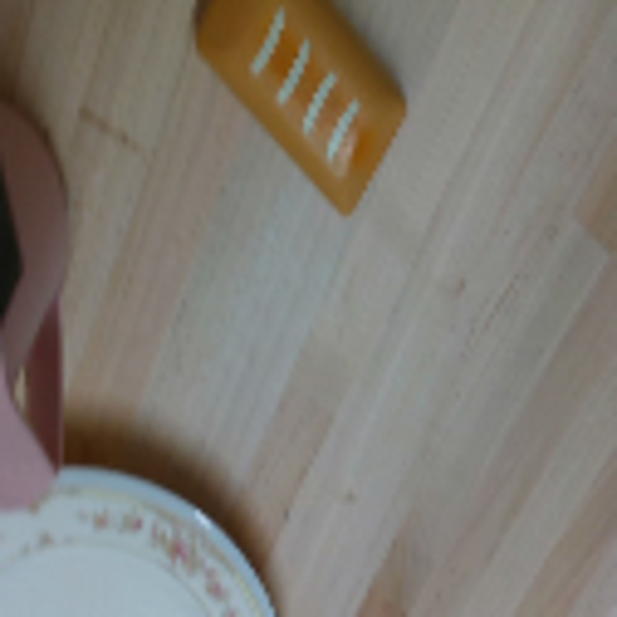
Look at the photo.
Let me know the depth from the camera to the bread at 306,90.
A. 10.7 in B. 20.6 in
A.
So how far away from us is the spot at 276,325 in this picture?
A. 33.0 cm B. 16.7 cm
A.
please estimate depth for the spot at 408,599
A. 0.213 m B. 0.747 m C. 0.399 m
C.
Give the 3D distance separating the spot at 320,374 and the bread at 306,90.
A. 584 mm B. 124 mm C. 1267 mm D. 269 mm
B.
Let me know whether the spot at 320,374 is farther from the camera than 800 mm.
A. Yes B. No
B.
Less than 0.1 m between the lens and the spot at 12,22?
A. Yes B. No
B.
